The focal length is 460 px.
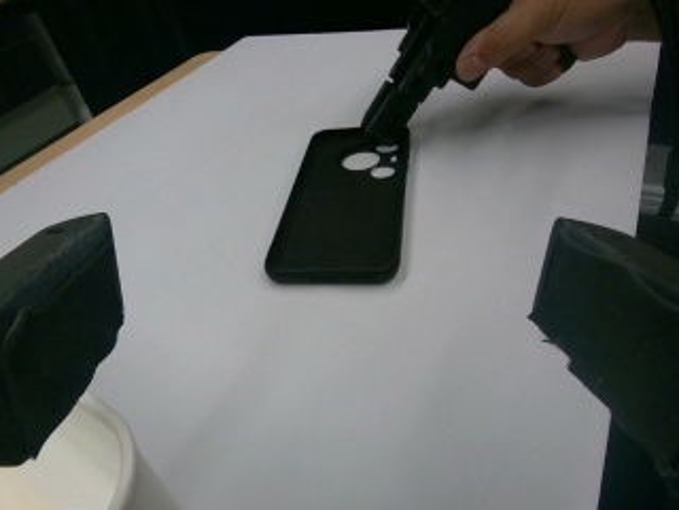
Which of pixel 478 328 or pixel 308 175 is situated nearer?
pixel 478 328

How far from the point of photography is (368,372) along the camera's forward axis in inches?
8.54

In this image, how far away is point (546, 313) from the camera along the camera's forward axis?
0.315 feet

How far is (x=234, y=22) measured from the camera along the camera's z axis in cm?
149.5

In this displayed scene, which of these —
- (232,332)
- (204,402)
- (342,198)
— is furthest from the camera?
(342,198)

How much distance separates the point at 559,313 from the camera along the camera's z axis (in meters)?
0.092

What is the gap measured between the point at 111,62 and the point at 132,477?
2581mm

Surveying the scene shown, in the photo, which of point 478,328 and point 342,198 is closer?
point 478,328

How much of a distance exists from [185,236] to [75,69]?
7.353ft

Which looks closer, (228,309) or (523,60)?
(228,309)

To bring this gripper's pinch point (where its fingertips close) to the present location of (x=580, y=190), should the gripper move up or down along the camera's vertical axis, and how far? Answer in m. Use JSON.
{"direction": "up", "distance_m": 0.042}

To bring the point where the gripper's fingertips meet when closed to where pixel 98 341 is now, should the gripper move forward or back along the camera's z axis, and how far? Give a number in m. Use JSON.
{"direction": "back", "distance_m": 0.030}

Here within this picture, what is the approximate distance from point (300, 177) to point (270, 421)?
0.194 meters

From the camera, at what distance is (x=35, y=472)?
188 mm

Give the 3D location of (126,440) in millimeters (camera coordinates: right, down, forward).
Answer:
(-47, 41, 97)

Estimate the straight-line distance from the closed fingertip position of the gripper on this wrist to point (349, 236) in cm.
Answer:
17.8

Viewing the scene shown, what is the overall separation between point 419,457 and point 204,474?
0.292 feet

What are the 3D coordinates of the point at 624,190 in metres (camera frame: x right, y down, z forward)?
(0.168, -0.038, 0.288)

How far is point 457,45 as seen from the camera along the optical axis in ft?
0.997

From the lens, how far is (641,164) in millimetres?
305

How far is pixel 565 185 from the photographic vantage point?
0.985 feet

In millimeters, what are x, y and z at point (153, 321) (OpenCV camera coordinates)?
(-108, 39, 260)

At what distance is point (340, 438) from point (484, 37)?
9.93 inches

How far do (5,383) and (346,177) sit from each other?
297 mm

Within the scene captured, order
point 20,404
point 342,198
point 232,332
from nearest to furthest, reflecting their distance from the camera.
1. point 20,404
2. point 232,332
3. point 342,198

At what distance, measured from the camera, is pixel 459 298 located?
243mm

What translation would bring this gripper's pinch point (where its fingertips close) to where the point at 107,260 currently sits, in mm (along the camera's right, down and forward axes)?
(-45, -1, -26)
